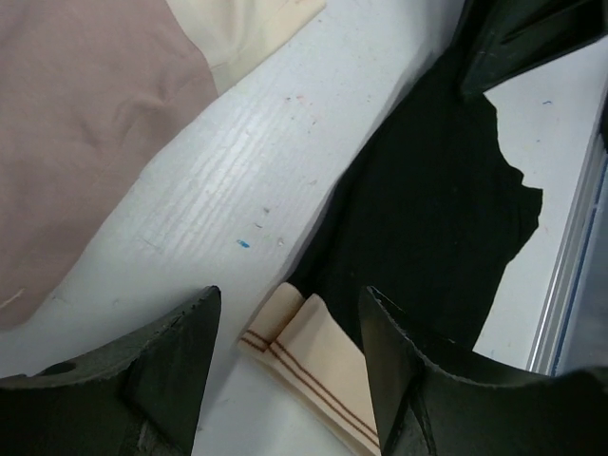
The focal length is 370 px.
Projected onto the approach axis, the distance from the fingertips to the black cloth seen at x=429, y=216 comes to 8.4 cm.
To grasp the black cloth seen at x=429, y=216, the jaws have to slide right.
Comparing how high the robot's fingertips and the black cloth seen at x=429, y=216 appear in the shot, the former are lower.
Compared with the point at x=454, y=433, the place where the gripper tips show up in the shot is higher.
